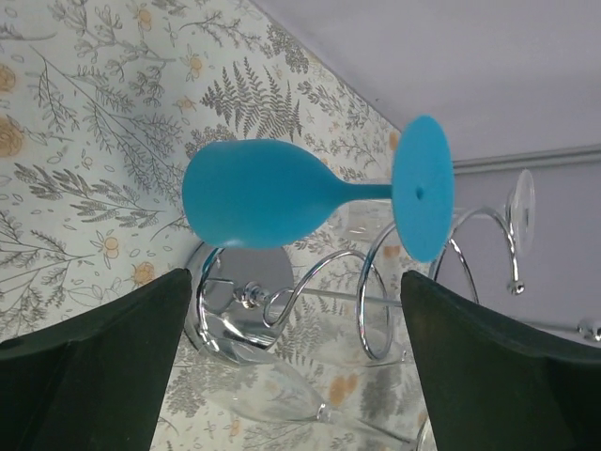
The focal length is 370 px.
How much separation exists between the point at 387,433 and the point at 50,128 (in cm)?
69.7

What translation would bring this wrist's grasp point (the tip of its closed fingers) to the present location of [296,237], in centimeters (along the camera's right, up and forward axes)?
(-0.1, 1.4, 9.0)

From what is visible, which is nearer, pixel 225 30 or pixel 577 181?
pixel 225 30

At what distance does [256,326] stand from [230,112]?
0.235 metres

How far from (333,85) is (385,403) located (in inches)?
21.95

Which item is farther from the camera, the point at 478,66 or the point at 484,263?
the point at 484,263

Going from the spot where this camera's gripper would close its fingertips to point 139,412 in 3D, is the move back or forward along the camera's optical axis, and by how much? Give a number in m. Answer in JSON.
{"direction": "back", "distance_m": 0.047}

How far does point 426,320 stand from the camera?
118mm

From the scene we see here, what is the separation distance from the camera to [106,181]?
0.971 feet

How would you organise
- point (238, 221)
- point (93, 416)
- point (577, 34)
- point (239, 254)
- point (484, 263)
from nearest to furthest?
point (93, 416) < point (238, 221) < point (239, 254) < point (577, 34) < point (484, 263)

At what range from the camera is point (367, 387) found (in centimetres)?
61.8

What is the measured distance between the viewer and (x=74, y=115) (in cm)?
27.8

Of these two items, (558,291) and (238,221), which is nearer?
(238,221)

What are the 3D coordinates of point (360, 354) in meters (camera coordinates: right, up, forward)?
(0.094, -0.204, 0.599)

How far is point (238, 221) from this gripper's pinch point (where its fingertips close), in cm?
9.8

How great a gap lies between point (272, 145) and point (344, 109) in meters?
0.360

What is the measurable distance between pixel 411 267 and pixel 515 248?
0.477 m

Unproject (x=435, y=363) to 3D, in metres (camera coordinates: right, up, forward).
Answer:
(0.040, -0.040, 0.110)

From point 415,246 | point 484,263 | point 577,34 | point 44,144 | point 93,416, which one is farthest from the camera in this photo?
point 484,263

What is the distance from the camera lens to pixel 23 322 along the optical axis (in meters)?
0.253

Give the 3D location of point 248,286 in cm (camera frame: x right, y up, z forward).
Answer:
(-5.7, -5.8, 38.3)

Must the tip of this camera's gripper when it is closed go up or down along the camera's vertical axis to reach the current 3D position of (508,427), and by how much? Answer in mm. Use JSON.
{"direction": "down", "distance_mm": 21}

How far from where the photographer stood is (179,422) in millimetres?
346

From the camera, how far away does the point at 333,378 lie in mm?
541

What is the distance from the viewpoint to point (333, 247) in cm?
54.3

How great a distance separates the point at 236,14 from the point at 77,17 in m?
0.174

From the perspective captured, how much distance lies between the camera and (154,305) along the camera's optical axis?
11.2cm
